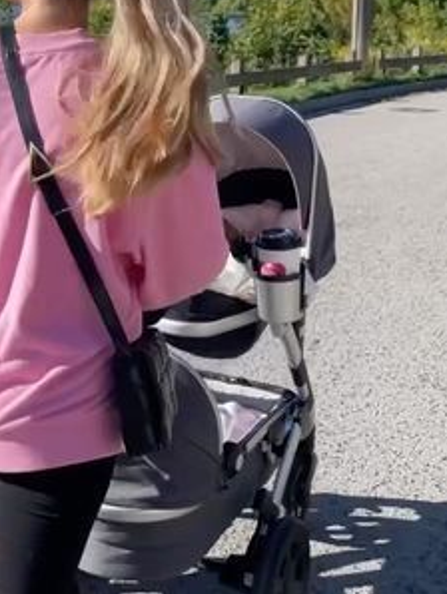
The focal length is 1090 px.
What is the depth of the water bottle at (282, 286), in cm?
293.9
